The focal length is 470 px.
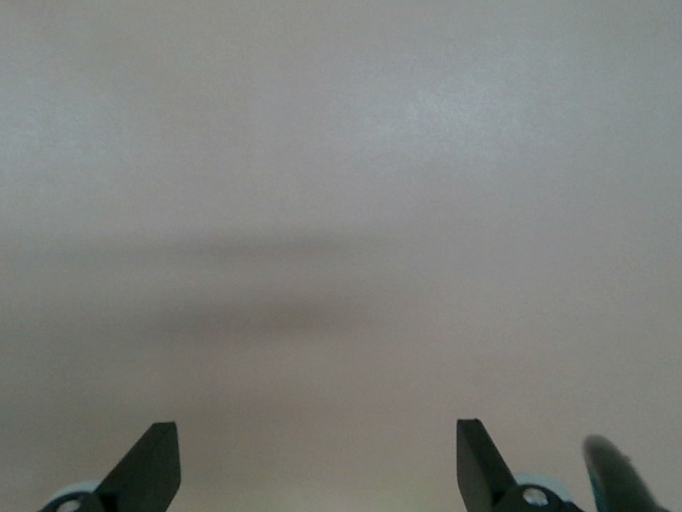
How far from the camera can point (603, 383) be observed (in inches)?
25.14

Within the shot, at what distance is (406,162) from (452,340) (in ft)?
0.809

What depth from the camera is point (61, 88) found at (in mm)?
600

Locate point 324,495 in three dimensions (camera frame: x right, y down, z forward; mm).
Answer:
(-24, 354, 695)

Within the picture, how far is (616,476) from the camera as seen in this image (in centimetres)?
17.1

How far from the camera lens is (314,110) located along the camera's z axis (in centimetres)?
58.9

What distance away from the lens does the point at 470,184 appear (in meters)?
0.596

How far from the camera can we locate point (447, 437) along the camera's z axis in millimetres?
667

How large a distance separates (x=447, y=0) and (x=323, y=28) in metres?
0.152

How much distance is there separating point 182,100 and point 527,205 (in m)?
0.460

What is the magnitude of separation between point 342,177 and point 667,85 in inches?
16.27

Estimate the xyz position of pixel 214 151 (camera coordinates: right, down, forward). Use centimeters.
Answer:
(-16.1, -13.4, 60.6)

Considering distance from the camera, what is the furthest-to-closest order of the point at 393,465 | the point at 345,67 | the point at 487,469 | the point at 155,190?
the point at 393,465 → the point at 155,190 → the point at 345,67 → the point at 487,469

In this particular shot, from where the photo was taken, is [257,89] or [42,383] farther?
[42,383]

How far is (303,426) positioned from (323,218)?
0.299 meters

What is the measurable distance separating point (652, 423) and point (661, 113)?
0.419 m

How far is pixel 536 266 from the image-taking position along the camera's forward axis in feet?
2.009

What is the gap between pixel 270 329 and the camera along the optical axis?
0.648 metres

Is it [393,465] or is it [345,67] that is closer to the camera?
[345,67]

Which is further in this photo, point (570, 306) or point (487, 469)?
point (570, 306)

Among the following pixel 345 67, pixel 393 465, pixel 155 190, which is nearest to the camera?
pixel 345 67

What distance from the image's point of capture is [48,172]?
622 mm

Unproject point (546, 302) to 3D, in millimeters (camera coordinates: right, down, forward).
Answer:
(273, 62, 621)
